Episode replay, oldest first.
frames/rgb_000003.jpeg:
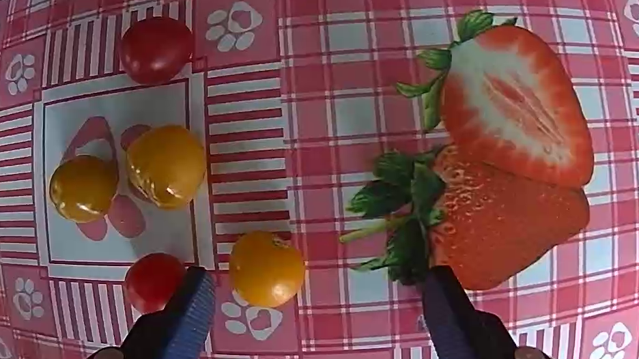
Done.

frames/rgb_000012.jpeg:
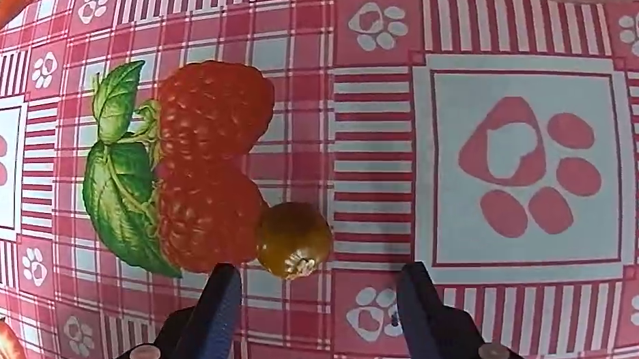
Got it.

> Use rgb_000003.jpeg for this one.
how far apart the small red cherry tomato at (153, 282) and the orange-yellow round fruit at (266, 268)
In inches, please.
1.4 inches
